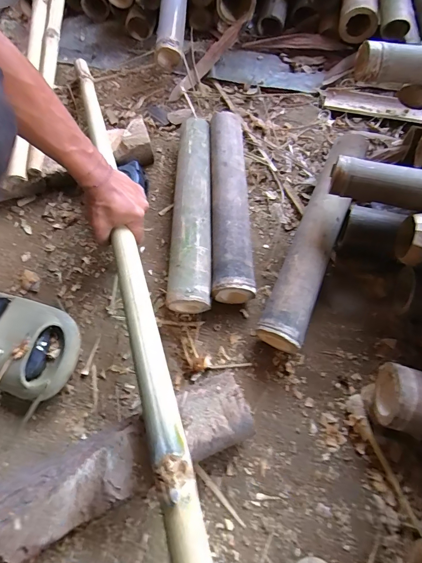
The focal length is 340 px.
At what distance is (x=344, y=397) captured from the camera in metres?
0.44

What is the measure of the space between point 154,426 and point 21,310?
24.8 cm

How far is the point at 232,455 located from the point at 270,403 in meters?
0.07

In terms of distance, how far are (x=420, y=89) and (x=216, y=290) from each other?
437 mm

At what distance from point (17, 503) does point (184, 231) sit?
0.34 metres

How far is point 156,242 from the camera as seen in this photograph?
0.55 m

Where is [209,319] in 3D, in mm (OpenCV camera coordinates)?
(-2, 48, 488)

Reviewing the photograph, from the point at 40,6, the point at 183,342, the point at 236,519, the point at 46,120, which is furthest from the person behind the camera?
the point at 40,6

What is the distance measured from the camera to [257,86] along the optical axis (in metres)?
0.65

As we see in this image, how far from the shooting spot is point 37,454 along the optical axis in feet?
1.44

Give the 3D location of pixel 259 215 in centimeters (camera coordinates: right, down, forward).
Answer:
(8.2, -11.4, 55.7)

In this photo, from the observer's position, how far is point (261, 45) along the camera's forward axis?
2.267 feet

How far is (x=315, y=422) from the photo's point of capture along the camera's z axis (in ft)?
1.43

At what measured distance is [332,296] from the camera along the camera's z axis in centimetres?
48.6

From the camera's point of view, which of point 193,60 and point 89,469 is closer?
point 89,469

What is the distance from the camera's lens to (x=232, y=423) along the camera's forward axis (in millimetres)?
386

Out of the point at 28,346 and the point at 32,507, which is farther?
the point at 28,346

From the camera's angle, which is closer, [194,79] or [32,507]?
[32,507]

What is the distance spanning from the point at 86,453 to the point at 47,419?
102mm

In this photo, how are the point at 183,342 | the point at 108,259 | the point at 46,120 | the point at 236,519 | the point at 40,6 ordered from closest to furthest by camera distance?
the point at 46,120, the point at 236,519, the point at 183,342, the point at 108,259, the point at 40,6

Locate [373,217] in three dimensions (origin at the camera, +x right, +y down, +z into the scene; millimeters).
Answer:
(228, -93, 466)

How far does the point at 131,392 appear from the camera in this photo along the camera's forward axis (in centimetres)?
45.9

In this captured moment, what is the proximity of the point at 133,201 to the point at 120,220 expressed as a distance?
0.109 ft
